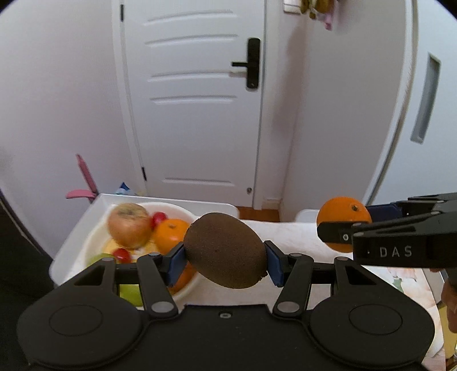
Query: For a narrow frame that holds only half the photo, right or left, which half should go in so the part of the white bowl @ (x=96, y=241) is excluded?
Result: right
Query: If the white bowl @ (x=96, y=241) were pushed to the right in the image, would it end up nearer the photo's centre?
Result: yes
